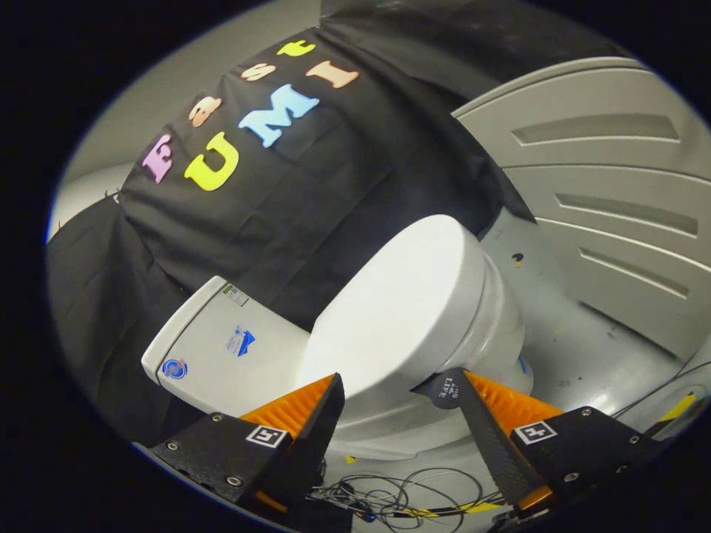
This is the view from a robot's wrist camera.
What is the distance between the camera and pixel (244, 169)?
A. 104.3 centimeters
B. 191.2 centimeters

A. 104.3 centimeters

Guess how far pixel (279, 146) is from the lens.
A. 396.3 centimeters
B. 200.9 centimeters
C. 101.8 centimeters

C. 101.8 centimeters

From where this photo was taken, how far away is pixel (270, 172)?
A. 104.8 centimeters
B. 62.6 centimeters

A. 104.8 centimeters

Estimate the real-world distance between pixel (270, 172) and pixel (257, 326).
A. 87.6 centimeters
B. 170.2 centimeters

A. 87.6 centimeters

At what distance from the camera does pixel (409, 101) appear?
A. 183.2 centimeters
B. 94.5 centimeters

B. 94.5 centimeters

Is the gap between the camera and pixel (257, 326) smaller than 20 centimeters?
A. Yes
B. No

B. No

